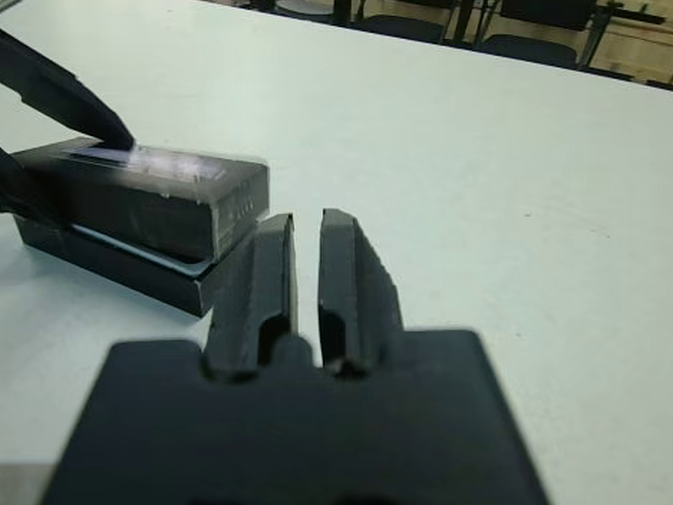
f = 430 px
point 667,264 camera range: 249 mm
sensor-to-point 535,283 distance: 221 mm
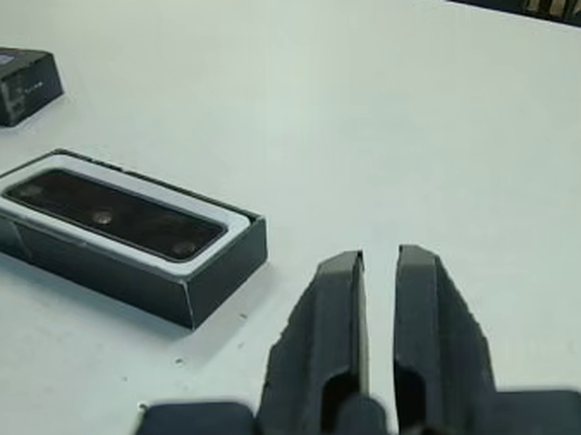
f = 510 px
point 356,229 camera range: 233 mm
sensor-to-point 19,183 distance: 225 mm
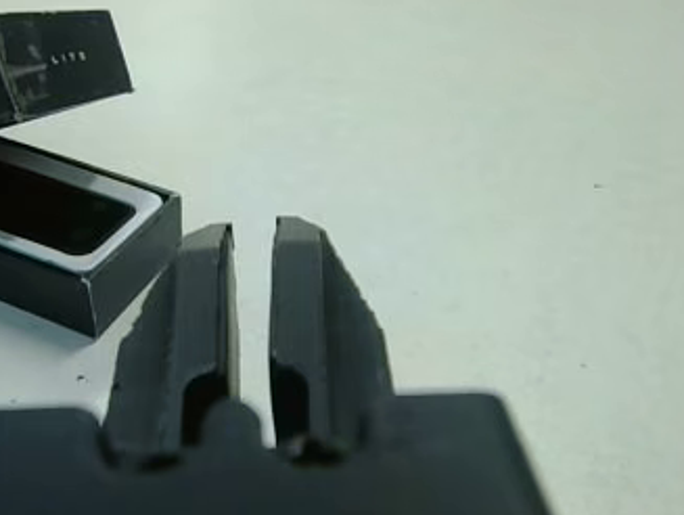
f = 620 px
point 72,352 camera range: 159 mm
sensor-to-point 137,206 distance: 180 mm
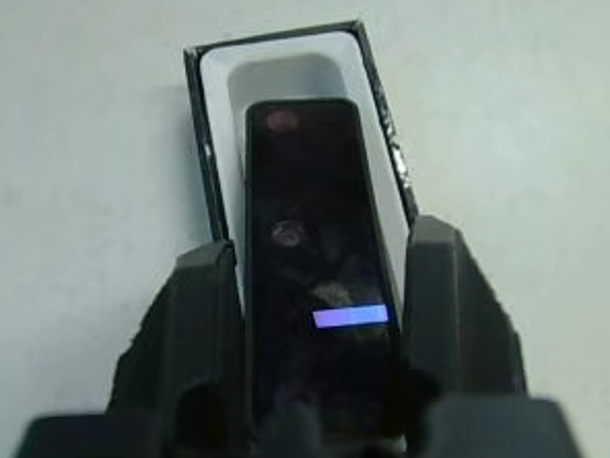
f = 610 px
point 5,283 camera range: 161 mm
sensor-to-point 349,102 distance: 149 mm
